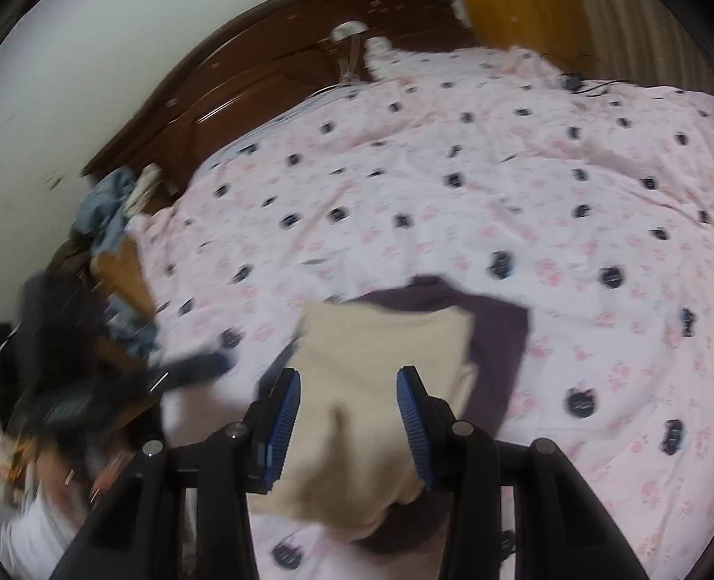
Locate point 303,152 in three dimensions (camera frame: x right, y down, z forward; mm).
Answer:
(-110, -292, 555)

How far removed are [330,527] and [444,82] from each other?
2.667 ft

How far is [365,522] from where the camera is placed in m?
0.121

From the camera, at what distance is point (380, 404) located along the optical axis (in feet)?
0.473

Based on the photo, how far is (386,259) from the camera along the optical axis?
31.9 centimetres

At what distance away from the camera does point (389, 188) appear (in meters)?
0.412

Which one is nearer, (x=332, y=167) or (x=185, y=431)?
(x=185, y=431)

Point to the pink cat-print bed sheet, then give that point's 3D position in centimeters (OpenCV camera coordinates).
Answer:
[449, 195], at (12.3, -12.7, 35.9)

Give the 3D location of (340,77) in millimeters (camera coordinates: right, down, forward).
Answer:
(-49, -727, 791)

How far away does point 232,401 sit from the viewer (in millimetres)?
256

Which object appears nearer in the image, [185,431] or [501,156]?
[185,431]

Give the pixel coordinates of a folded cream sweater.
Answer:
[382,340]

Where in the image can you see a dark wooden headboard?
(242, 68)

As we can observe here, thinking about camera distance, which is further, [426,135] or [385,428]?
[426,135]

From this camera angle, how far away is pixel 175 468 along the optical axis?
5.7cm

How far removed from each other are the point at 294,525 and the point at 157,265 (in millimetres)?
549

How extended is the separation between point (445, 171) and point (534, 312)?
0.278 metres

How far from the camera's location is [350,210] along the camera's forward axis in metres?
0.402

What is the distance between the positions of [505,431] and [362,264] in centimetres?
22.7

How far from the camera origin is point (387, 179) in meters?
0.434

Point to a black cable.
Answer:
[576,82]
